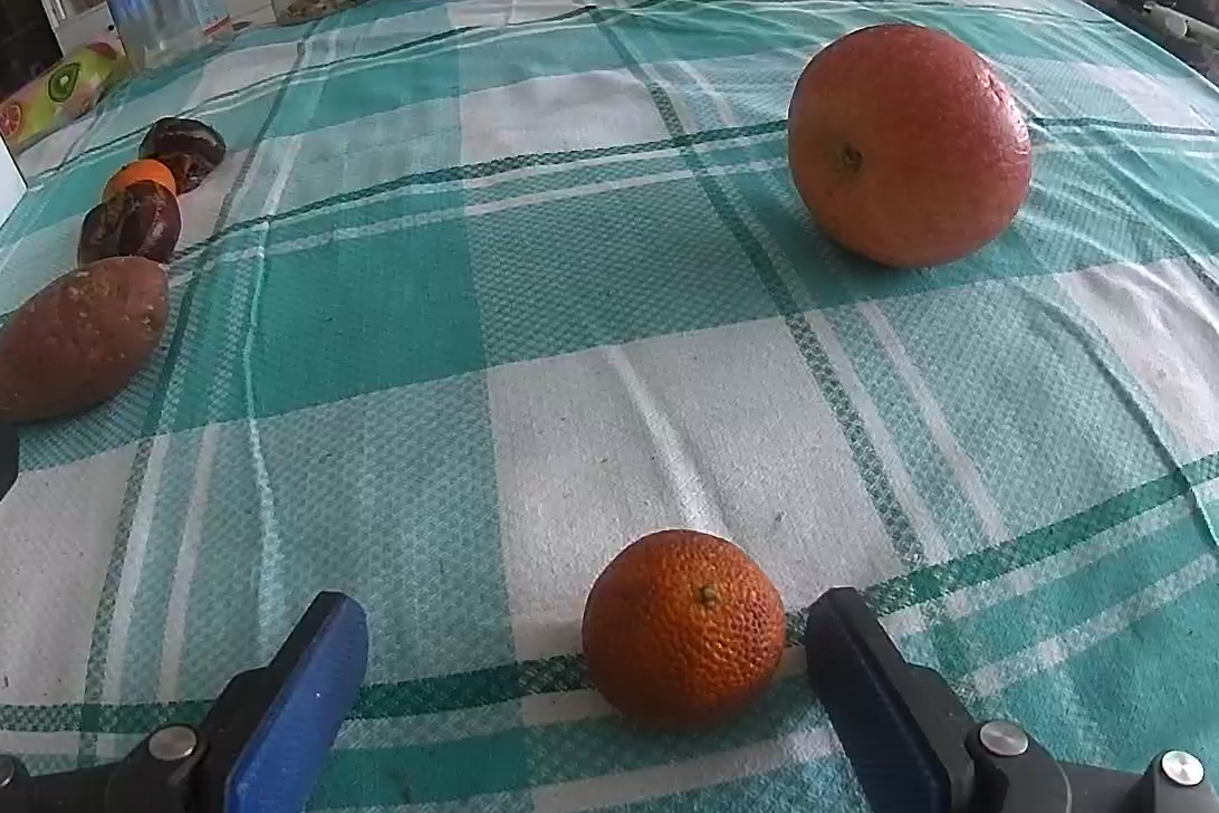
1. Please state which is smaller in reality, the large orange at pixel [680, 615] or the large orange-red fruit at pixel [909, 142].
The large orange.
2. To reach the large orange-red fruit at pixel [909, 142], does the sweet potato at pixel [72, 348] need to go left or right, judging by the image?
Right.
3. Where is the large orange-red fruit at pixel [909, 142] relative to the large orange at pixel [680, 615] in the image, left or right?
Right.
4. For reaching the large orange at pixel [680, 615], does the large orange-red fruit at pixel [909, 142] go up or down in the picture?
Down.
